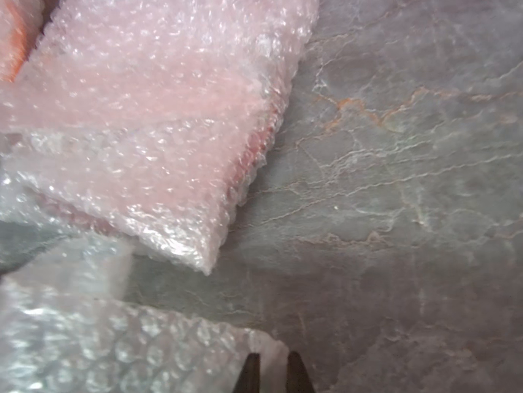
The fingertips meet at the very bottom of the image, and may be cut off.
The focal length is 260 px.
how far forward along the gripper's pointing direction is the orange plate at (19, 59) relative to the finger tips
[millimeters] 120 mm
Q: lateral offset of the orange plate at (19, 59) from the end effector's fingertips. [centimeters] left by 15.7 cm
